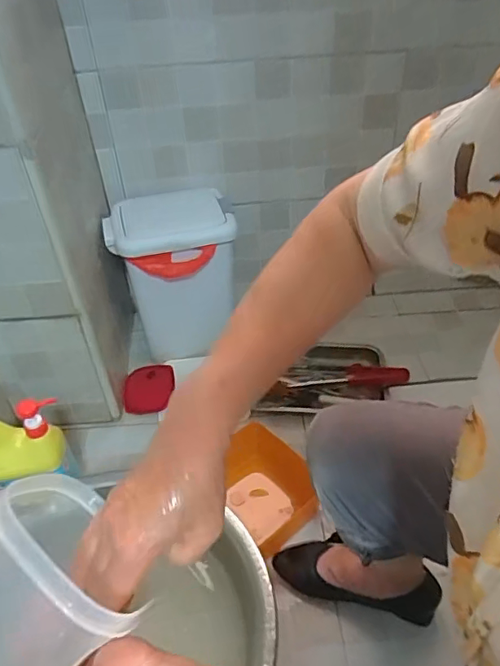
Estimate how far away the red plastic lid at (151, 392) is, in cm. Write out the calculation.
Opposite edges: (123, 388), (174, 388)
Actual span ~ 11.3 cm
Span in the image = 174 - 123 = 51 px
Focal length ~ 510 px
Distance = focal length * actual span / span in the image = 510 * 11.3 / 51 = 113.0 cm
